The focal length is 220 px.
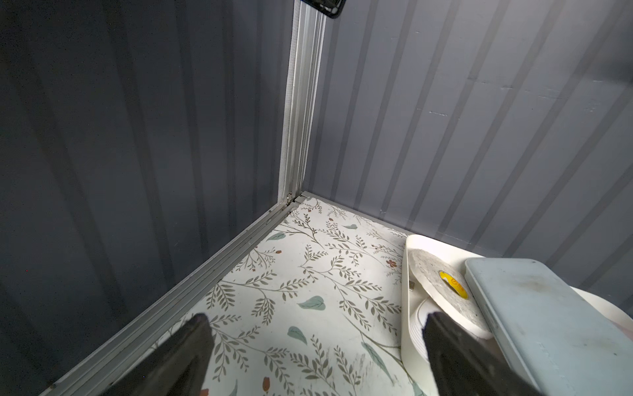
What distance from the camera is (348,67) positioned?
387mm

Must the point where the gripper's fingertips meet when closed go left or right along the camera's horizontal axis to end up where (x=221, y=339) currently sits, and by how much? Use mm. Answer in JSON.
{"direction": "left", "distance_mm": 90}

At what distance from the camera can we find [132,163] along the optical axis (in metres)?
0.203

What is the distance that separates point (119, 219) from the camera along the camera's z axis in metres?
0.208

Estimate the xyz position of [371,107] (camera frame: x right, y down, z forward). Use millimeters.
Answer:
(101, -151, 396)

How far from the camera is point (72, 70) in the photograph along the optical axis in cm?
15.0

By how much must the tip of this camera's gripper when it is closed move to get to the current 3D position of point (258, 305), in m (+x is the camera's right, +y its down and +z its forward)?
(-0.062, 0.061, 0.150)

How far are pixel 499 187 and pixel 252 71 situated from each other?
0.421 meters

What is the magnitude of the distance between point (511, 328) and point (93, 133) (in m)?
0.387

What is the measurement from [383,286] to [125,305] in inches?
11.89

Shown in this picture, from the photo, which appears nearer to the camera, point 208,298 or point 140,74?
point 140,74

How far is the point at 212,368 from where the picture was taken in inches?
7.52

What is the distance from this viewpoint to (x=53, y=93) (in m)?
0.146

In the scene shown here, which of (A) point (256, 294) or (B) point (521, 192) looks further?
(B) point (521, 192)

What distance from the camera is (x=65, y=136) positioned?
0.158m

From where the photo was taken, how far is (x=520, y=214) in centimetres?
36.4

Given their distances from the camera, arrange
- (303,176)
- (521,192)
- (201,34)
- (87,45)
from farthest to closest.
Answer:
(303,176), (521,192), (201,34), (87,45)

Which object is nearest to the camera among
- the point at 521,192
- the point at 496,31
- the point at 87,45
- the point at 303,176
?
the point at 87,45

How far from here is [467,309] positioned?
0.242 meters

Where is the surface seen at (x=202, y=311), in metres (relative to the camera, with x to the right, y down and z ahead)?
(-0.117, 0.110, 0.230)

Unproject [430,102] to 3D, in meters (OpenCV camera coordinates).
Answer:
(0.186, -0.144, 0.357)

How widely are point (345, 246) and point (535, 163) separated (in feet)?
1.011

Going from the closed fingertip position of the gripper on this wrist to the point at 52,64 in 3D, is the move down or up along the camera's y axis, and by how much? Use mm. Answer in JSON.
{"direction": "up", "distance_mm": 131}

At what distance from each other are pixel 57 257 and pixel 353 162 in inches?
15.98

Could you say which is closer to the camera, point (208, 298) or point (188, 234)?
point (208, 298)

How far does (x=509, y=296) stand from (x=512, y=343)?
0.059 metres

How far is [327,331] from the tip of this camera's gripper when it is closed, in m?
0.161
